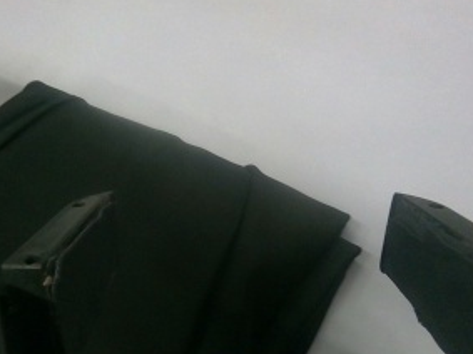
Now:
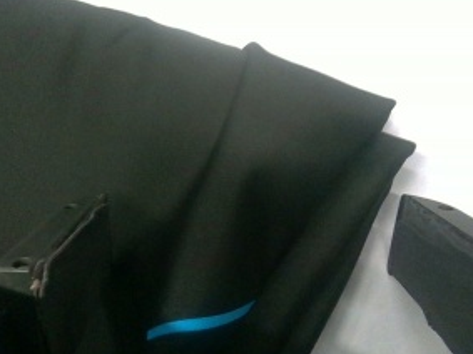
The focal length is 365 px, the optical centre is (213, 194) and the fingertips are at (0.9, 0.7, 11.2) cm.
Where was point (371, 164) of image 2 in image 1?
[335, 258]
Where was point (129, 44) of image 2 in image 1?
[167, 157]
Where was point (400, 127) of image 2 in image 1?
[350, 236]
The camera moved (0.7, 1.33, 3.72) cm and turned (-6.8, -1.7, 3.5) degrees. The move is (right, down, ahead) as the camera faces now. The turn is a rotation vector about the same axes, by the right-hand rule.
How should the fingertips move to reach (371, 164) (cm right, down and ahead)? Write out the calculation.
In image 1: (335, 258)
Lens distortion: small
With the camera's turn undone = (335, 258) rotated by (6.8, 1.7, -3.5) degrees = (348, 207)
Shift in y = 207 - 164 = 43 px
Pixels from centre = 207 - 194 = 13 px
Depth = (focal length · move down - pixels from centre · move ahead) / shift = (365 · 1.33 - 13 · 3.72) / 43 = (485.45 - 48.36) / 43 = 437.09 / 43 = 10.2 cm
Right of the camera = (x - centre x) · depth / focal length = (371 - 213) · 10.2 / 365 = 4.4 cm
Down from the camera = (y - centre y) · depth / focal length = (164 - 194) · 10.2 / 365 = -0.8 cm
Offset = (right, down, depth) - fingertips = (4.4, -0.8, 10.2) - (0.9, 0.7, 11.2) = (3.5, -1.5, -1.0) cm
Is that point where the fingertips would close? maybe
